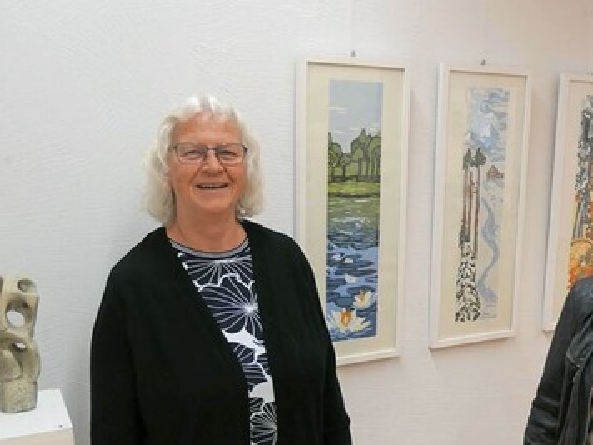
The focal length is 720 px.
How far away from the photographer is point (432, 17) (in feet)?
7.04

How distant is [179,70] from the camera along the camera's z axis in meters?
1.84

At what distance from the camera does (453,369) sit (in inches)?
91.5

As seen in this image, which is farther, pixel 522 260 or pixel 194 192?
pixel 522 260

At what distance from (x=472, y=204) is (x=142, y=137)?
103 centimetres

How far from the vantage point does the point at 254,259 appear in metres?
1.60

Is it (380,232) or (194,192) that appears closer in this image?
(194,192)

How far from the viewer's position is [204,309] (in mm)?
1489

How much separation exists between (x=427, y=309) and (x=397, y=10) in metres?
0.90

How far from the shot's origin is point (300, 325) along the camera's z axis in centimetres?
159

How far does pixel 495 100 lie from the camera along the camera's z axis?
7.36ft

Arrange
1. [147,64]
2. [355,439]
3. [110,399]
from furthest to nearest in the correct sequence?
[355,439]
[147,64]
[110,399]

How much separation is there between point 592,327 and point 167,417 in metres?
0.90

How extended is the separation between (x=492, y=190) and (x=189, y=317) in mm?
1205

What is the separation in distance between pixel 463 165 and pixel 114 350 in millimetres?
1234

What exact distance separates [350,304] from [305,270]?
46cm

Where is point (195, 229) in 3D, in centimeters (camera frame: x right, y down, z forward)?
(-21, 2, 159)

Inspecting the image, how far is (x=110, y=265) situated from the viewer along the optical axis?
72.2 inches

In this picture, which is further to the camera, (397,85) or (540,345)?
(540,345)

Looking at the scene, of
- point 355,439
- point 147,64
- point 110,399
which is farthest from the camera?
point 355,439

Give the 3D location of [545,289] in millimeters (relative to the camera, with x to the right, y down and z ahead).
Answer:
(876, 233, 2442)

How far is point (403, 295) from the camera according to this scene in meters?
2.18

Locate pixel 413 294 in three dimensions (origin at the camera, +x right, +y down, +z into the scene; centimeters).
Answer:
(37, 22, 222)
